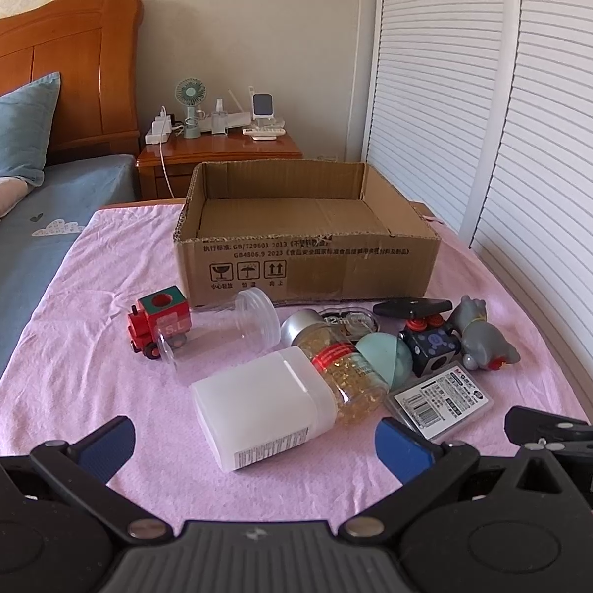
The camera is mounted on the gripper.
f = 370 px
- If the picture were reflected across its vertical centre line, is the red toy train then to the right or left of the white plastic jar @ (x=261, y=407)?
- right
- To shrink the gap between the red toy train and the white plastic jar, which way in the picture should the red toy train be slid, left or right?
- right
